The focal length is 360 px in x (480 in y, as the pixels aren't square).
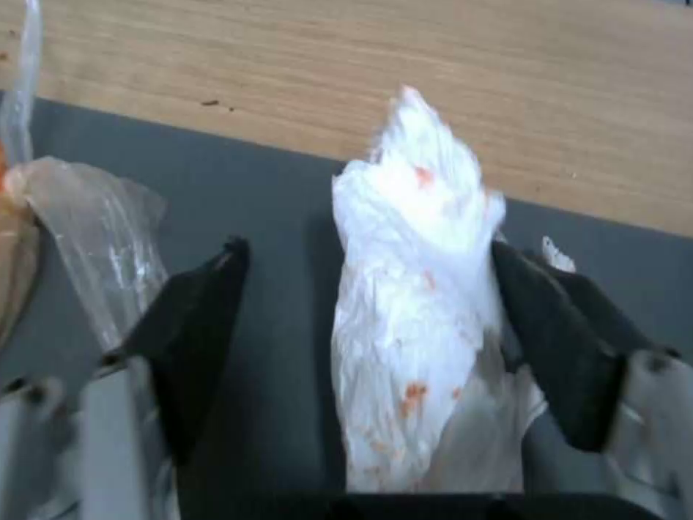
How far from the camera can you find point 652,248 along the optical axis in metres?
0.136

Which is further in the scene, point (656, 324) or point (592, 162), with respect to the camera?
point (592, 162)

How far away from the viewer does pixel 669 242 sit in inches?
5.43

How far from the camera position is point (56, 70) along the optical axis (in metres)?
0.148

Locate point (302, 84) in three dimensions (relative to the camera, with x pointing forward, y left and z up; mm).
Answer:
(162, 20, 59)

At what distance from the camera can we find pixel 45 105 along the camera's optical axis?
0.136 meters

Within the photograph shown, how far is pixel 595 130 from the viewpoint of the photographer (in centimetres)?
17.1

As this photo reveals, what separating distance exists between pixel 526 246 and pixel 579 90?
10.5 centimetres

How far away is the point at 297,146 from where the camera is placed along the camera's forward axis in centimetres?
14.2

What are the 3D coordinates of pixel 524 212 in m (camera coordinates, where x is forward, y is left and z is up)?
(0.138, -0.068, 0.014)

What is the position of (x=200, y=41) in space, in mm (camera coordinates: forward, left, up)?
(169, 69, 77)

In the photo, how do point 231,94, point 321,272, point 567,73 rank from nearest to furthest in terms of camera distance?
1. point 321,272
2. point 231,94
3. point 567,73

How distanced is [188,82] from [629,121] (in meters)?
0.211

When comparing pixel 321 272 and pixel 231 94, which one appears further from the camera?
pixel 231 94

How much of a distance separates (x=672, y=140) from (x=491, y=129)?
0.095 metres

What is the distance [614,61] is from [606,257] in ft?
0.440

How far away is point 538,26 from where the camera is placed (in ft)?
0.724

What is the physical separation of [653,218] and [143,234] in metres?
0.192

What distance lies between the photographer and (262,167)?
13.2 centimetres

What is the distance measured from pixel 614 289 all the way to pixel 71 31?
0.774 feet

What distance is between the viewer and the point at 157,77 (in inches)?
5.99

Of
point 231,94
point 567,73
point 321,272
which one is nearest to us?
point 321,272

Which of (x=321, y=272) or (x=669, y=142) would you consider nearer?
(x=321, y=272)
